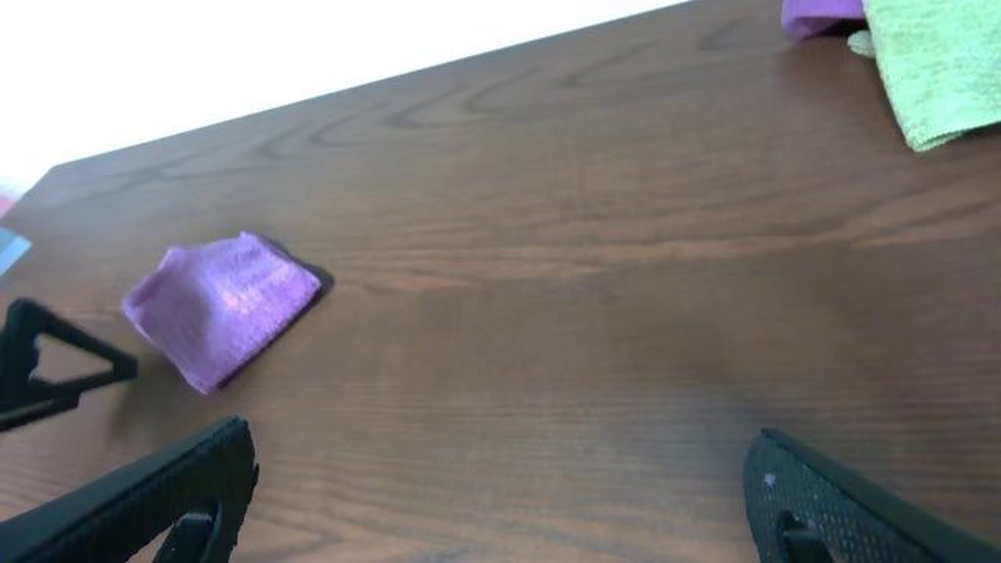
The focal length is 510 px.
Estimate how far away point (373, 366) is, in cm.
36.9
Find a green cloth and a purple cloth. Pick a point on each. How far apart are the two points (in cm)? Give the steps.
Green cloth: at (936, 36), depth ≈ 33.0 cm
Purple cloth: at (227, 290), depth ≈ 41.4 cm
Difference across the image ≈ 53.5 cm
Depth difference = 41.4 − 33.0 = 8.4 cm
Total distance = √(difference across the image² + depth difference²) = √(53.5² + 8.4²) = 54.2 cm
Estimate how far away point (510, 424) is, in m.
0.31
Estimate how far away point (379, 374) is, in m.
0.36
